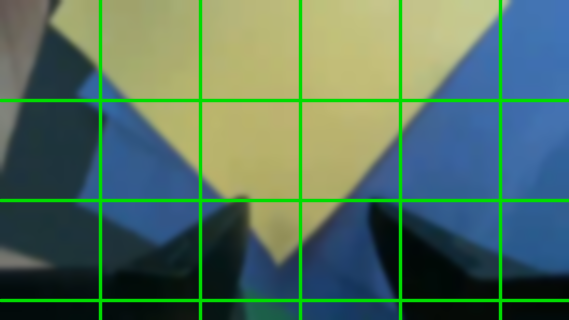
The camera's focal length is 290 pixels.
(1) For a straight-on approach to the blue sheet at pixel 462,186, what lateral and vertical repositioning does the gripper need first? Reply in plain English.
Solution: Relative to where the gripper currently aims, the blue sheet at pixel 462,186 lies 5.8 centimetres right and 0.8 centimetres up.
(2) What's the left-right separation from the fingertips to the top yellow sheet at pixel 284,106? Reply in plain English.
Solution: The left/right gap between the gripper fingers and the top yellow sheet at pixel 284,106 measures 1.1 centimetres left.
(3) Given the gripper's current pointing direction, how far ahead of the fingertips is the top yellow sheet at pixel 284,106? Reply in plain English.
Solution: Along the gripper's pointing direction, the top yellow sheet at pixel 284,106 lies ahead of the fingertips by 4.6 centimetres.
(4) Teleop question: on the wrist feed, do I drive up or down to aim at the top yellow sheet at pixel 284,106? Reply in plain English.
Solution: In the wrist camera frame, the gripper points at the top yellow sheet at pixel 284,106 by going up.
